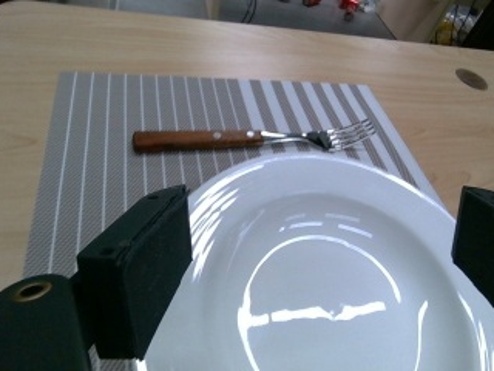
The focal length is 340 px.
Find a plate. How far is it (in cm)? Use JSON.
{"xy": [323, 286], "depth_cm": 20.9}
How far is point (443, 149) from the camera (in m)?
0.346
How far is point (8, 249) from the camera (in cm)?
18.7
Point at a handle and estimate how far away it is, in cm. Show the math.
Location: (153, 142)
Edge pixels: (133, 142), (263, 140)
Span in pixels = √((263 − 133)² + (142 − 140)²) = 130 px
Real span ≈ 9.7 cm
Distance from the camera = focal length × real span ÷ span in pixels = 340 × 9.7 ÷ 130 = 25.4 cm
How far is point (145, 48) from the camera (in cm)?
33.1
